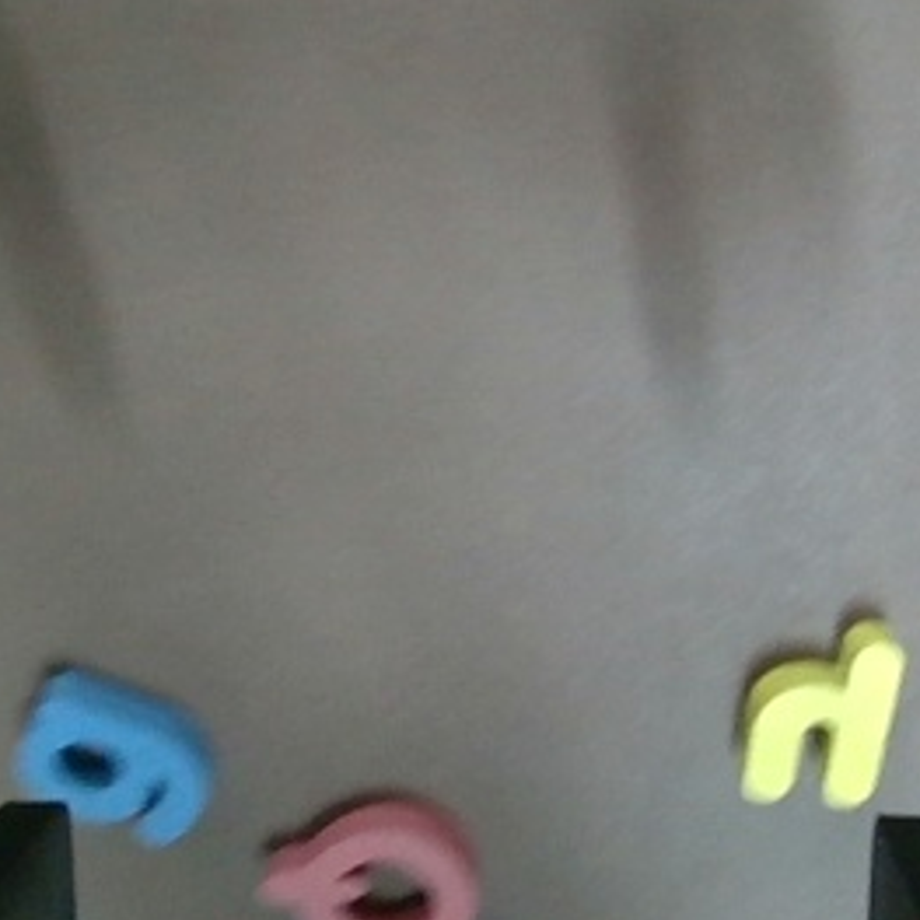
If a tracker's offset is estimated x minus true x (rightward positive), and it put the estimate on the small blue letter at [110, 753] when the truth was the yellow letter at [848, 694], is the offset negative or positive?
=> negative
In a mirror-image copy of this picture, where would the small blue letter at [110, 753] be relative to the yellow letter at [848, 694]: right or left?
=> right
